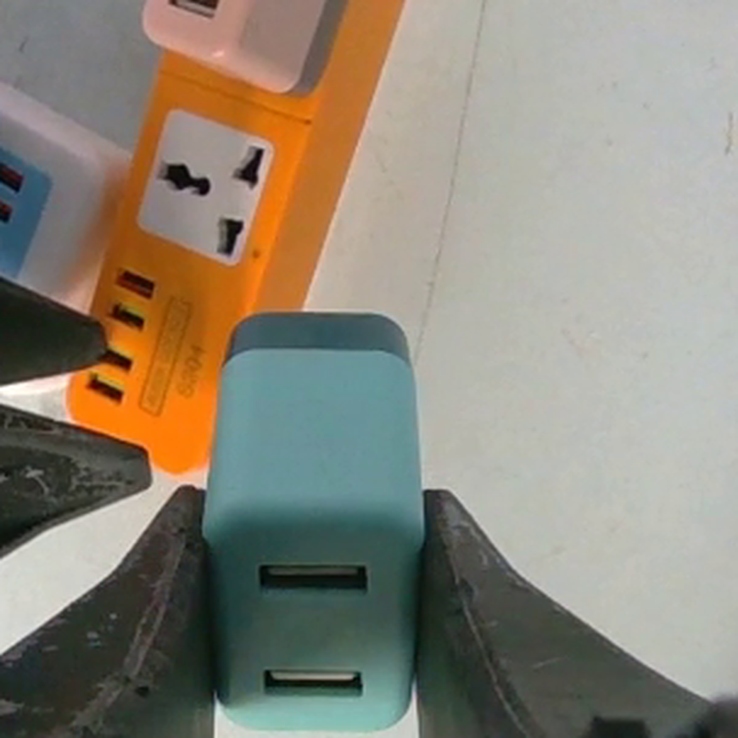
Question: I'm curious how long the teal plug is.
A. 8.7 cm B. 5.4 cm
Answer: B

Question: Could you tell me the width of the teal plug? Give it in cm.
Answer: 2.5 cm

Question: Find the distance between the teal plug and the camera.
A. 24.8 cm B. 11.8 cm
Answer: B

